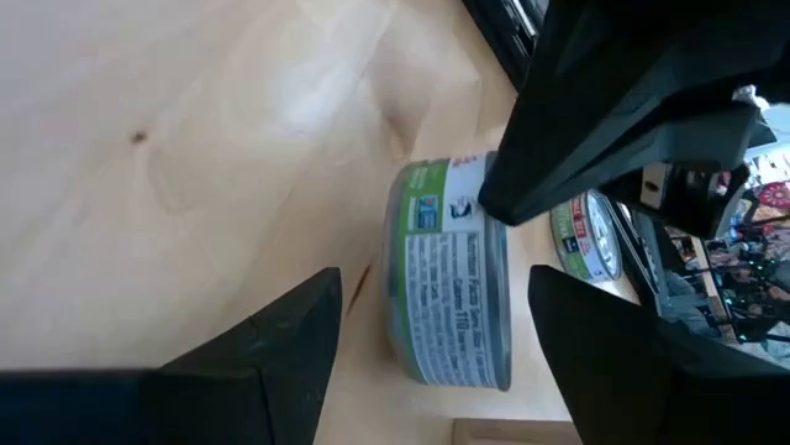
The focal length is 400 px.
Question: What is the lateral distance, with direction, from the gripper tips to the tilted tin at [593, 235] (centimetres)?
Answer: right by 16 cm

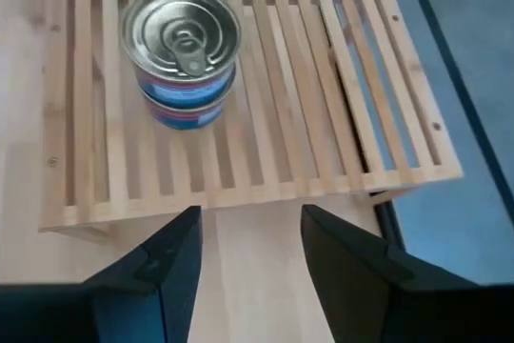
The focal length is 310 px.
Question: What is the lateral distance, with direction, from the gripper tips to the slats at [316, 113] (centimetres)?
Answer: right by 9 cm

